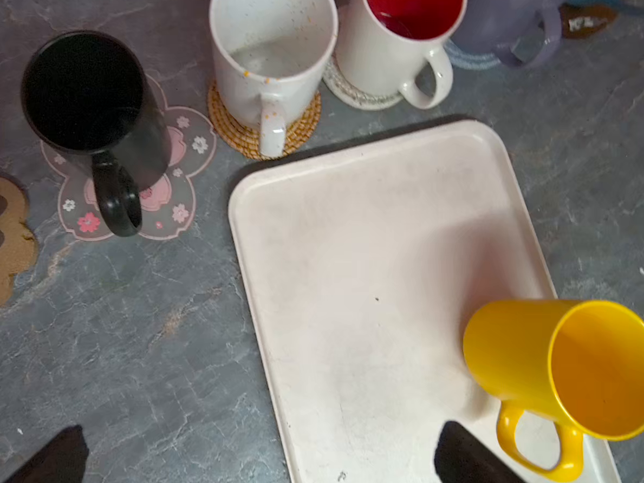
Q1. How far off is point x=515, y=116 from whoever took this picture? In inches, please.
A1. ~16.0 in

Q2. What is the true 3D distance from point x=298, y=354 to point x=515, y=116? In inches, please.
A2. ~12.2 in

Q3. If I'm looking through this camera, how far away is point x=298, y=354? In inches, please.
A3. ~12.6 in

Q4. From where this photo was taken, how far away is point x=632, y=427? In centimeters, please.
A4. ~27.1 cm

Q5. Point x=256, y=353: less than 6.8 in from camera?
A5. no

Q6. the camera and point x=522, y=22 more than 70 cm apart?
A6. no

